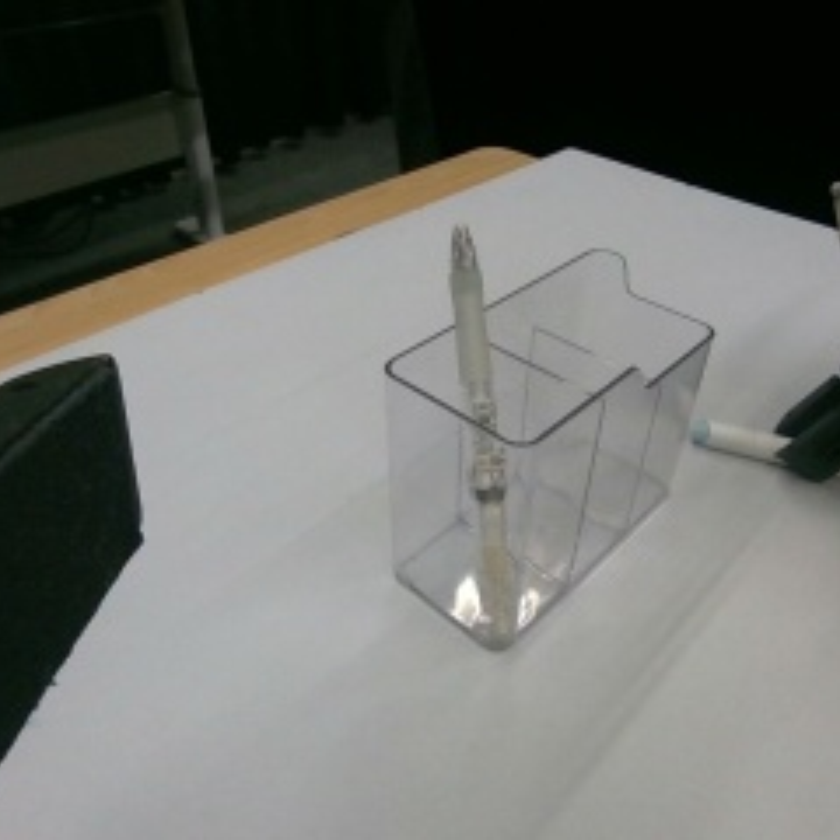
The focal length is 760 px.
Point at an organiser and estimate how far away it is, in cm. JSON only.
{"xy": [568, 484], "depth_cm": 25.4}
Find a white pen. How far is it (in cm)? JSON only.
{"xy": [743, 442], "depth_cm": 36.8}
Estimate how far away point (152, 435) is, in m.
0.384
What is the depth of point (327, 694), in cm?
27.0
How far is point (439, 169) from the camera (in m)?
0.721
